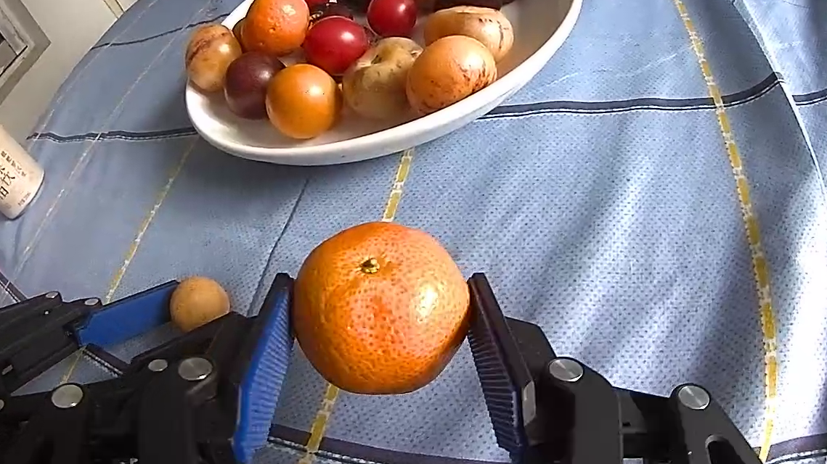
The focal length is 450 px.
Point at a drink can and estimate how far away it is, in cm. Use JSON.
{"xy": [3, 171], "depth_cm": 30.2}
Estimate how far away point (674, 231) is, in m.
0.147
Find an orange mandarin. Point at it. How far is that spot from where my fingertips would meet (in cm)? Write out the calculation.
Where the fingertips would meet: at (386, 295), depth ~ 12.9 cm
Orange mandarin: at (380, 307), depth ~ 10.1 cm
Ahead = object depth - fingertip depth = 10.1 - 12.9 = -2.8 cm
Right of the fingertips ~ -0.2 cm
Down from the fingertips ~ -0.5 cm
Total distance = sqrt(ahead**2 + right**2 + down**2) = sqrt((-2.8)**2 + (-0.2)**2 + (-0.5)**2) = 2.9 cm
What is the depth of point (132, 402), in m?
0.065
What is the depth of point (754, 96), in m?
0.161
